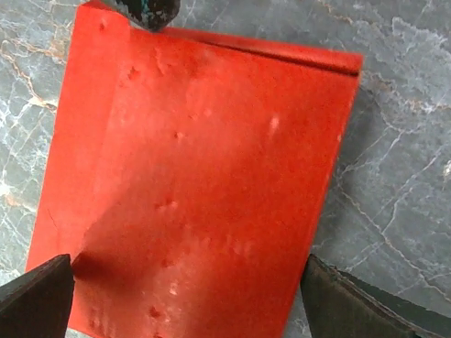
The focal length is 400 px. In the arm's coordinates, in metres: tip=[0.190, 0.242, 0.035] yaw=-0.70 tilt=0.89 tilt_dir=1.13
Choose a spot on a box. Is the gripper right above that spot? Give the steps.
Box: pixel (198, 199)
Where the gripper would land: (186, 261)
Error right in the image ~ 0.006 m
Error up in the image ~ 0.024 m
Image right, in the arm's axes = (cos(yaw), sin(yaw)) = (cos(-0.70), sin(-0.70)) = (0.765, -0.644)
Image up, in the arm's axes = (-sin(yaw), cos(yaw)) = (0.644, 0.765)
Move = error right * image right + error up * image up = 0.006 * (0.765, -0.644) + 0.024 * (0.644, 0.765) = (0.020, 0.014) m
Goal = tip + move = (0.190, 0.242) + (0.020, 0.014) = (0.210, 0.256) m
Distance to move = sqrt(0.020**2 + 0.014**2) = 0.024 m
Lined up (within 0.02 m)? 0.024 >= 0.02, so no
